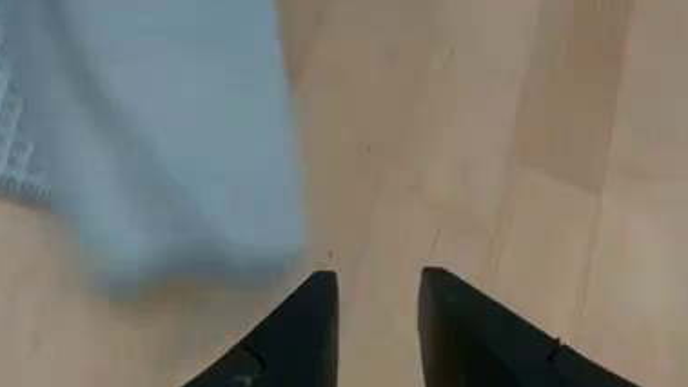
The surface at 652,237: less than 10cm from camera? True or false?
False
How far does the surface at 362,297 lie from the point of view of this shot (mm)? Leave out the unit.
218
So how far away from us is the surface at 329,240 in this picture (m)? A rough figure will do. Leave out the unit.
0.22
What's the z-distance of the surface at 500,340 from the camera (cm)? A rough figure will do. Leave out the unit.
8
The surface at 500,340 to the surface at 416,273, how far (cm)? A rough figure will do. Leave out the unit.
15
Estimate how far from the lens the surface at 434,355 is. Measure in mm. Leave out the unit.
86
